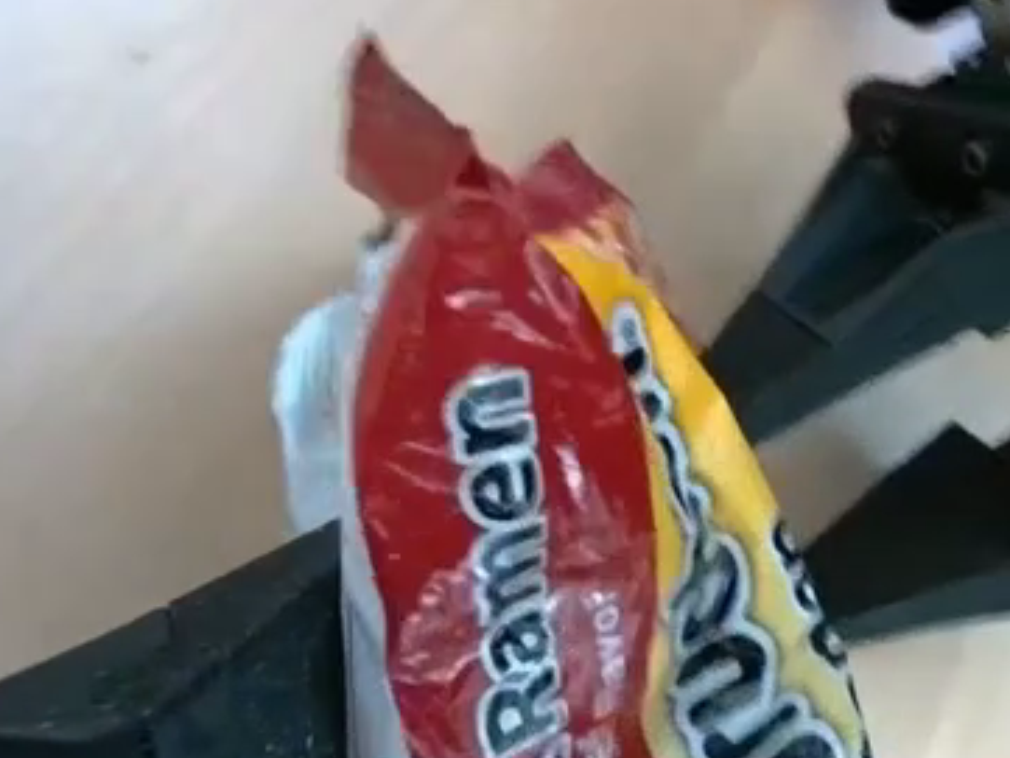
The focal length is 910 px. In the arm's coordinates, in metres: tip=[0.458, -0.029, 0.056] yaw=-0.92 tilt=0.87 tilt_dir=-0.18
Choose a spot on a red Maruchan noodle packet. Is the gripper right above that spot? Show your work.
Red Maruchan noodle packet: at (608, 711)
Going straight down, the gripper lands at: (471, 536)
Offset right in the picture ≈ -0.020 m (as if seen from straight overhead; perspective puts the point's pixel right of the landing spot)
Offset up in the picture ≈ -0.018 m
Picture right, in the arm's axes = (cos(yaw), sin(yaw)) = (cos(-0.92), sin(-0.92)) = (0.606, -0.796)
Picture up, in the arm's axes = (-sin(yaw), cos(yaw)) = (0.796, 0.606)
Move = offset right × picture right + offset up × picture up = -0.020 × (0.606, -0.796) + (-0.018) × (0.796, 0.606) = (-0.026, 0.005) m
Goal = tip + move = (0.458, -0.029) + (-0.026, 0.005) = (0.432, -0.024) m
Length of the move = √((-0.026)² + 0.005²) = 0.026 m
Lined up (within 0.02 m)? 0.026 ≥ 0.02, so no
